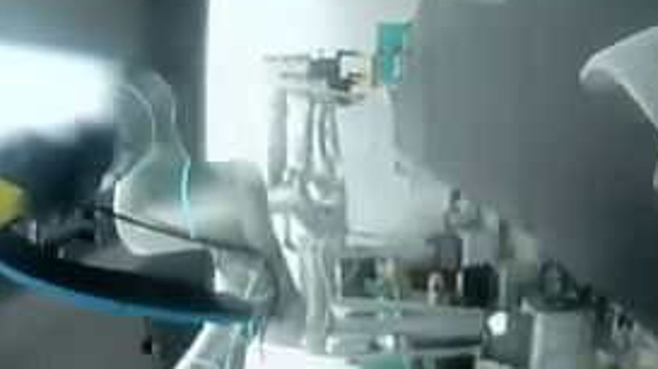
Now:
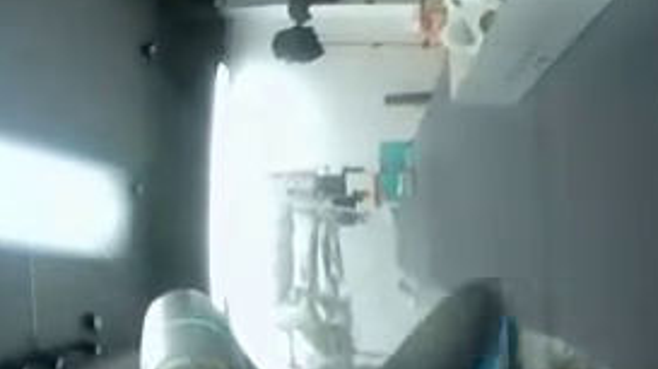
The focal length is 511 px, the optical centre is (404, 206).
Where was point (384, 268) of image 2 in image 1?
[380, 149]
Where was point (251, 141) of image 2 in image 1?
[248, 22]
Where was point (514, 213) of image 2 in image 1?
[499, 109]
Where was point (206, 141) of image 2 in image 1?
[202, 23]
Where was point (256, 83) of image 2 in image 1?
out of view
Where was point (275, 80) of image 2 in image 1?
out of view
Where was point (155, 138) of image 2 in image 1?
[151, 24]
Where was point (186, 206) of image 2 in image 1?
[183, 89]
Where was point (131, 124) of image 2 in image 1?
[126, 11]
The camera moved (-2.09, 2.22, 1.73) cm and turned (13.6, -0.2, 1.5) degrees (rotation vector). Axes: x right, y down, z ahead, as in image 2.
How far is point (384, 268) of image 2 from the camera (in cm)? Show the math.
In image 1: (380, 149)
Lens distortion: small
Without the rotation = (380, 149) rotated by (-13.6, 0.2, -1.5) degrees = (382, 271)
Parallax in y = 271 - 268 = 3 px, too small to triangulate
Estimated depth ≈ 469.0 cm
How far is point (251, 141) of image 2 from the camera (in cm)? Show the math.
In image 1: (248, 22)
Lens distortion: too large to triangulate
Estimated depth ≈ 491.0 cm
